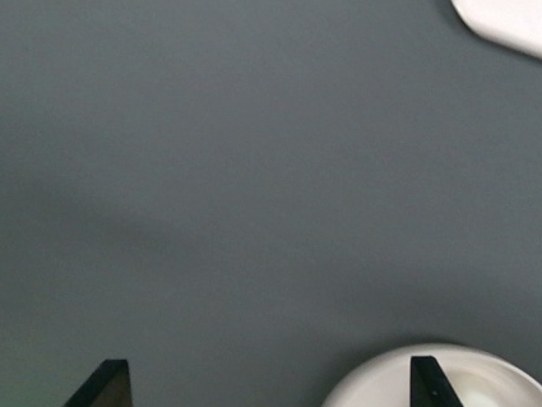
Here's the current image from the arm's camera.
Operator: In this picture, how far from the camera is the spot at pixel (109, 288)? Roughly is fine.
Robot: approximately 17 in
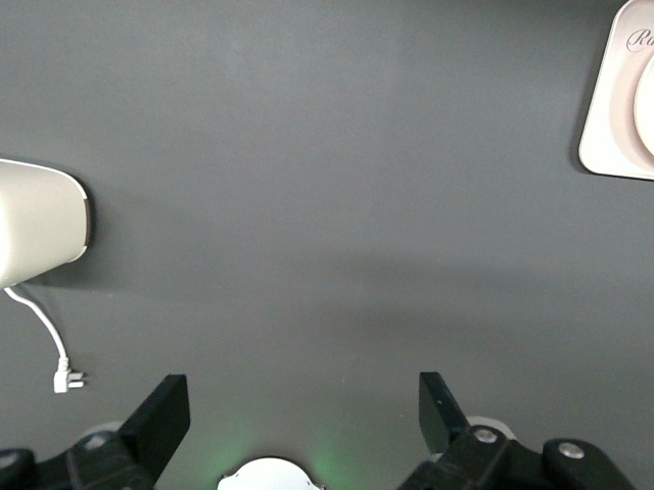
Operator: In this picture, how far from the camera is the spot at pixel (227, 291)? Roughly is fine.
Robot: approximately 24 in
